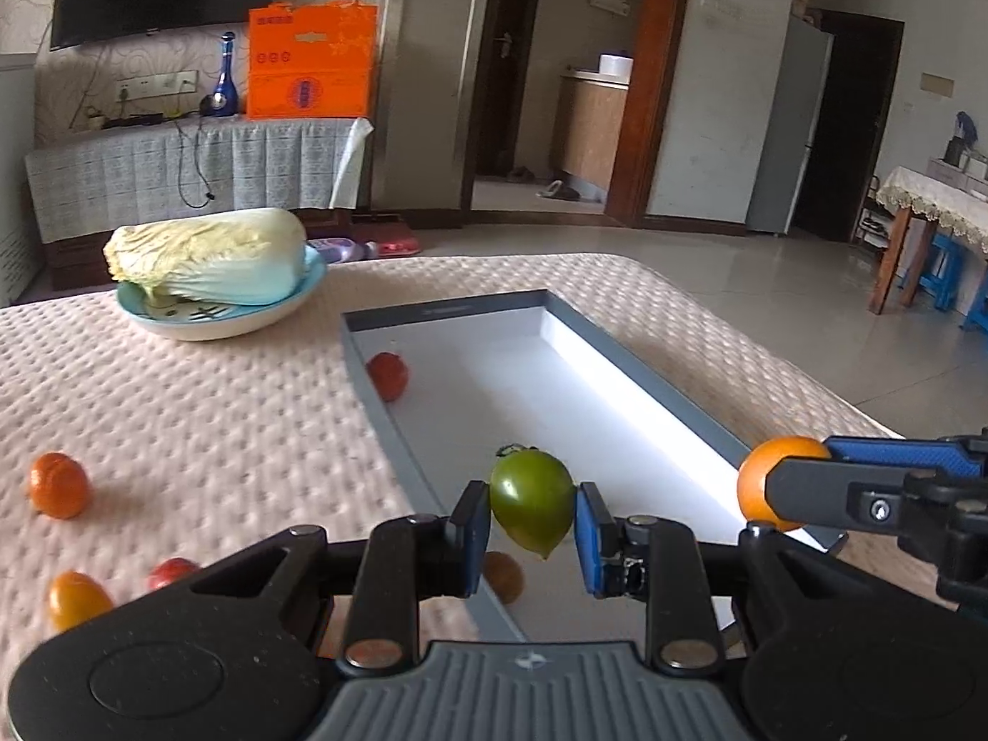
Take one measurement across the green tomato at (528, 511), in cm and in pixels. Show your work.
True size: about 2.9 cm
Opposite edges: (521, 547), (542, 450)
Apparent size = sqrt((542 - 521)^2 + (547 - 450)^2) = 99 px
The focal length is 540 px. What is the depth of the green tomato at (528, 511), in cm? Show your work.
Distance = focal length * true size / apparent size = 540 * 2.9 / 99 = 15.8 cm
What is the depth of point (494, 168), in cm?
346.2
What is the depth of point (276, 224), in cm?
40.4
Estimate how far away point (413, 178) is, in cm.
211.1
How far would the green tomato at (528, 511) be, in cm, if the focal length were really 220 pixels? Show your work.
Distance = focal length * true size / apparent size = 220 * 2.9 / 99 = 6.4 cm
